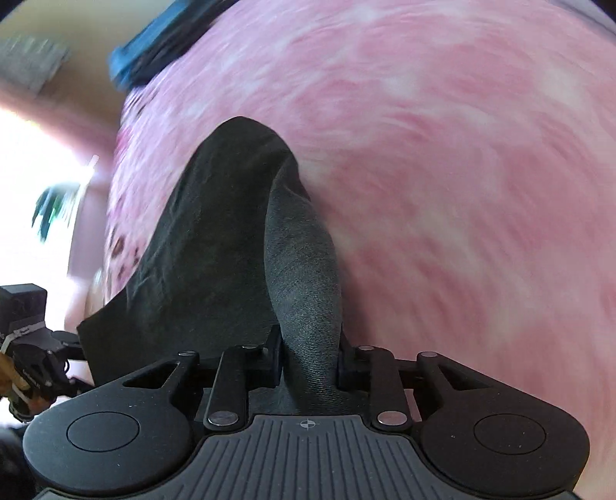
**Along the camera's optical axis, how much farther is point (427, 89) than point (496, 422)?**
Approximately 131 mm

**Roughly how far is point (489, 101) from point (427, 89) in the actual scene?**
Approximately 51 mm

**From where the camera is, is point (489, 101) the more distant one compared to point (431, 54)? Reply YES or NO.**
NO

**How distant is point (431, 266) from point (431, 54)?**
Approximately 186 mm

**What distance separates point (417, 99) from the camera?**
Approximately 178 mm

